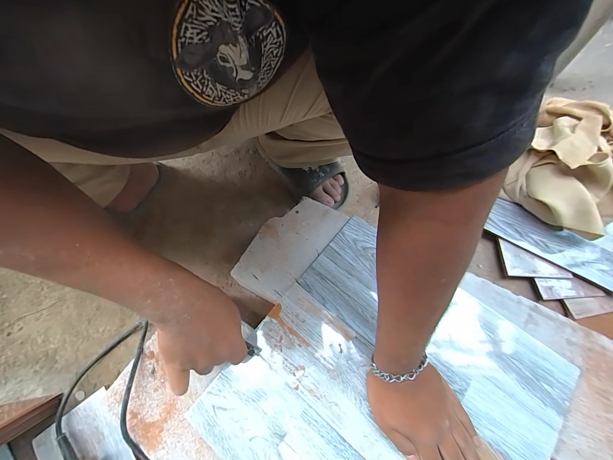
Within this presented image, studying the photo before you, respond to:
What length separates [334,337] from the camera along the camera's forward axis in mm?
394

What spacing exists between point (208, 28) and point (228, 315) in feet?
0.869

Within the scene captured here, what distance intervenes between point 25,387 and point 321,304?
51.4 centimetres

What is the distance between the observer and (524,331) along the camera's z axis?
0.414 metres

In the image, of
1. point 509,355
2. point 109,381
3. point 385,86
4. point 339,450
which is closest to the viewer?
point 385,86

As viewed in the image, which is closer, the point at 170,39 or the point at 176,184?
the point at 170,39

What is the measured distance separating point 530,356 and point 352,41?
49.4 cm

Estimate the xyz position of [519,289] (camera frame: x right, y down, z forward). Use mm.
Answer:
(406, 114, 510)

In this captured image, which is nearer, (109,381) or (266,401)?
(266,401)

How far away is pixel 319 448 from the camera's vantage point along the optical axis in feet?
1.131

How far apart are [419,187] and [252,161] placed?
52.9cm

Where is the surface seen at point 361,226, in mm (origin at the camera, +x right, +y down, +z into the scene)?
(98, -7, 474)

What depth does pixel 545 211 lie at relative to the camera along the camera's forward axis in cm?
49.5

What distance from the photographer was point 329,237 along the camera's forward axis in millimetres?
471

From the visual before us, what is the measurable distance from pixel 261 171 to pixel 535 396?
0.621m

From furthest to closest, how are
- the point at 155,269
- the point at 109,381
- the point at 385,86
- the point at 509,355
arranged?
the point at 109,381
the point at 509,355
the point at 155,269
the point at 385,86

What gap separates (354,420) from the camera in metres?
0.351

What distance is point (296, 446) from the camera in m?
0.346

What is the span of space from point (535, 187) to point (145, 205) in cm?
76.2

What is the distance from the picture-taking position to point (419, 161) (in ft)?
0.509

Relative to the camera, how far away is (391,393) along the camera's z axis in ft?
1.049

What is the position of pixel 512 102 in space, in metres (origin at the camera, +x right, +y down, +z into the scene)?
(0.099, -0.062, 0.129)
